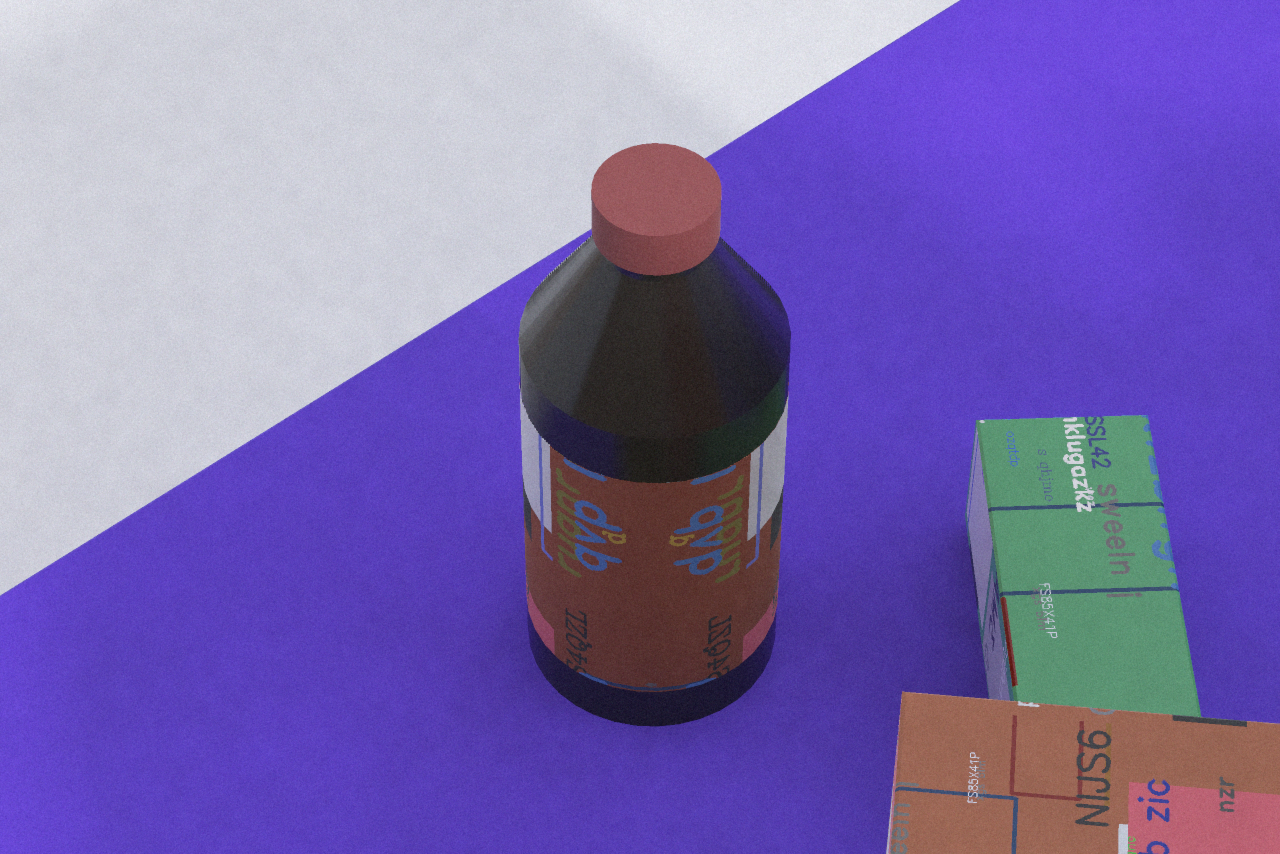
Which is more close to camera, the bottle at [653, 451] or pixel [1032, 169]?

The bottle at [653, 451]

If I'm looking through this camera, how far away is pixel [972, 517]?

0.957 metres

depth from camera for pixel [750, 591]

0.906 metres

